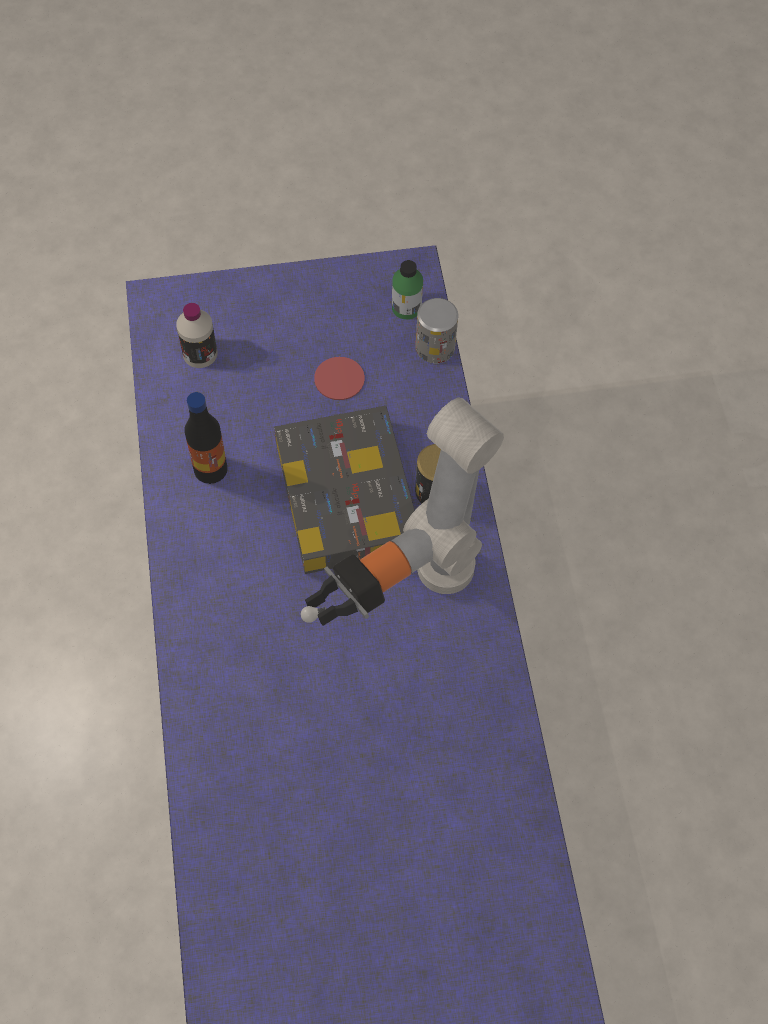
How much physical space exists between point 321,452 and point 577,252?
4.514 feet

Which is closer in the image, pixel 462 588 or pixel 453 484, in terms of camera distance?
pixel 453 484

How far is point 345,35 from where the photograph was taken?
3.741 meters

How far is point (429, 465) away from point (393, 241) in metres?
1.330

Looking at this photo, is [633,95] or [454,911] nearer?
[454,911]

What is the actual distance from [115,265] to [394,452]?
1.374 metres

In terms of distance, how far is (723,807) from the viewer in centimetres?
274.6

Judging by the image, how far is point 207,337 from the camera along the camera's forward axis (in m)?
2.378

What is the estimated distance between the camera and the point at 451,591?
2233 mm

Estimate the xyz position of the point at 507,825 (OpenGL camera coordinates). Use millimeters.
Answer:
(193, -490, -2067)

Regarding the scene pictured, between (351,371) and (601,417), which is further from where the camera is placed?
(601,417)

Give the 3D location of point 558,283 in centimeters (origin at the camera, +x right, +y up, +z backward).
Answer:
(44.3, 58.0, -335.4)

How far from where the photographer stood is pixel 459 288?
10.968 ft

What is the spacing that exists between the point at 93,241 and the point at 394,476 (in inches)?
58.77

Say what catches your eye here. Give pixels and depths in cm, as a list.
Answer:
- box (343,485): 227.3 cm
- bottle (407,290): 242.5 cm

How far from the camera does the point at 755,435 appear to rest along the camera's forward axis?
124.29 inches

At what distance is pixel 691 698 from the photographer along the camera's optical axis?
9.362ft

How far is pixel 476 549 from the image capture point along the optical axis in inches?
85.36
